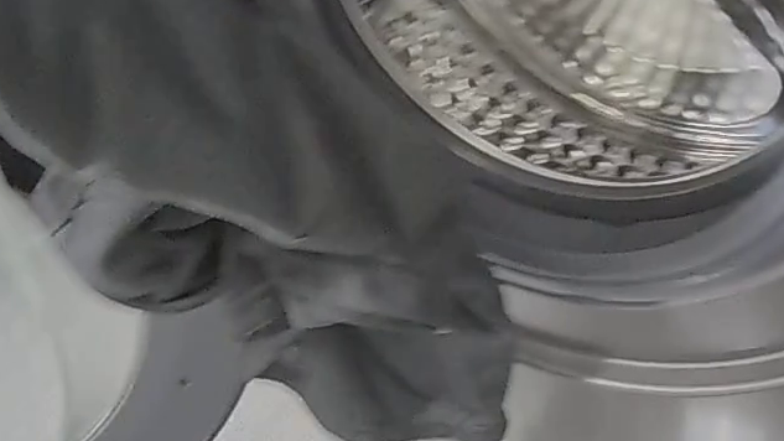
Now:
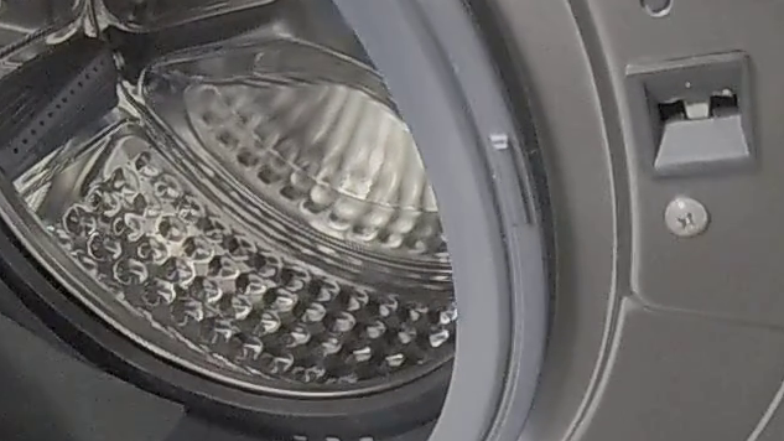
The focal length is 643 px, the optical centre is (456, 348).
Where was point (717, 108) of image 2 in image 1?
out of view
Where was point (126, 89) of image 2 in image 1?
out of view
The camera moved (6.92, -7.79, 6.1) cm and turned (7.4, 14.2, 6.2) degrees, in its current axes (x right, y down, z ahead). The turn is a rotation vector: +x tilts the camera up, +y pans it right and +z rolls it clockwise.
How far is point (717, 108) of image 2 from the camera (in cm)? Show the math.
Same point in image 1: out of view, so can't triangulate
Estimated depth: about 11.0 cm
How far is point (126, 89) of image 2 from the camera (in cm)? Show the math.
Same point in image 1: out of view, so can't triangulate
Estimated depth: about 49.0 cm
